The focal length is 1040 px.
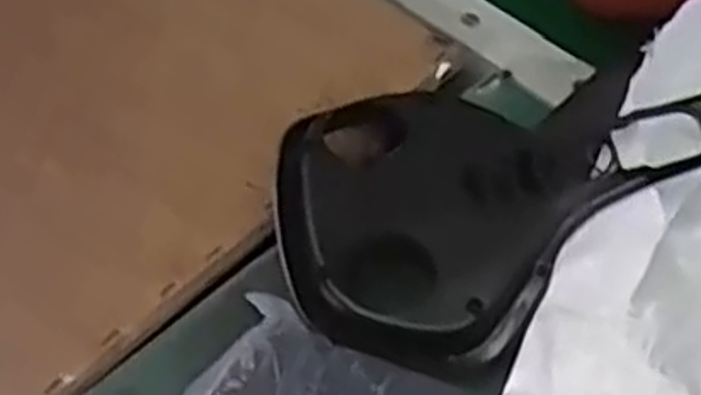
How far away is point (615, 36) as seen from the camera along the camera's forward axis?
622 millimetres

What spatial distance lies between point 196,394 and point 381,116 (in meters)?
0.183

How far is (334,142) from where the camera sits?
556mm

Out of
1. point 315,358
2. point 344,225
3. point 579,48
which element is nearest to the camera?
point 315,358

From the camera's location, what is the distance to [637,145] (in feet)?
1.716

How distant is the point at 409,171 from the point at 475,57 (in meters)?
0.124

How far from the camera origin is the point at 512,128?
0.558 metres

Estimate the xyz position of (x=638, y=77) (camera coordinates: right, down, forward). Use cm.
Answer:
(15.4, -6.4, 55.3)

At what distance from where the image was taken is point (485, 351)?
0.504 metres

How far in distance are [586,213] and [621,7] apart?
17.9 cm

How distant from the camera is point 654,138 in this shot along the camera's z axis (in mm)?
523

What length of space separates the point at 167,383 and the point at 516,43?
0.974 feet

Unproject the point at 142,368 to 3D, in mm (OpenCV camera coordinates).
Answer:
(-101, 83, 509)

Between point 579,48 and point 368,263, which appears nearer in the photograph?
point 368,263

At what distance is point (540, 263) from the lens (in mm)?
507

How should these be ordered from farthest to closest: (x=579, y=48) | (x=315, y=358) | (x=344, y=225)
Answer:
(x=579, y=48), (x=344, y=225), (x=315, y=358)

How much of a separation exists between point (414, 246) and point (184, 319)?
4.78 inches

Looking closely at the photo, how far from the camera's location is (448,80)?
62.5 cm

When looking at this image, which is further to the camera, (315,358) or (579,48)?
(579,48)

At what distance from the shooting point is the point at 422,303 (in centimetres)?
49.1

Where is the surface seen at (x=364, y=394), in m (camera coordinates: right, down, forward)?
(0.007, 0.088, 0.470)

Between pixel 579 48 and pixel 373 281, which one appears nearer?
pixel 373 281
